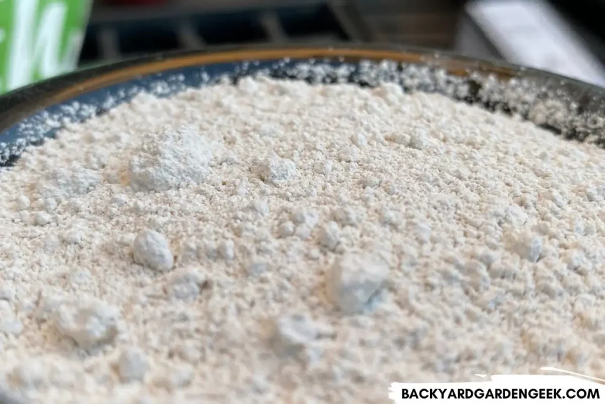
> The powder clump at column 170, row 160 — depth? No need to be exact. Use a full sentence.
The distance from the camera to the powder clump at column 170, row 160 is 16cm.
